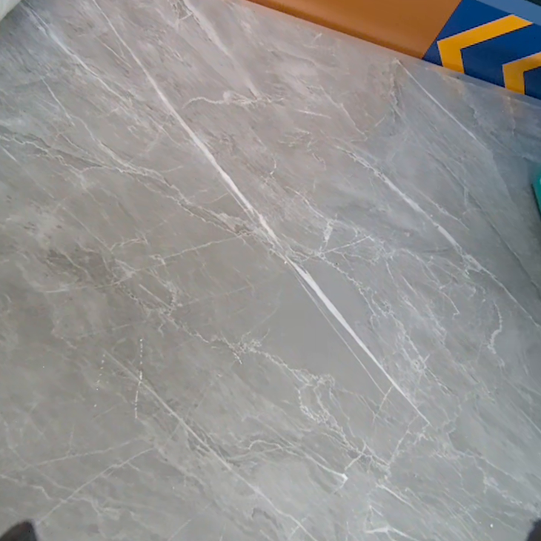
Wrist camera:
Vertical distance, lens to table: 271 mm
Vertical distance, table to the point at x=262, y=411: 0 mm
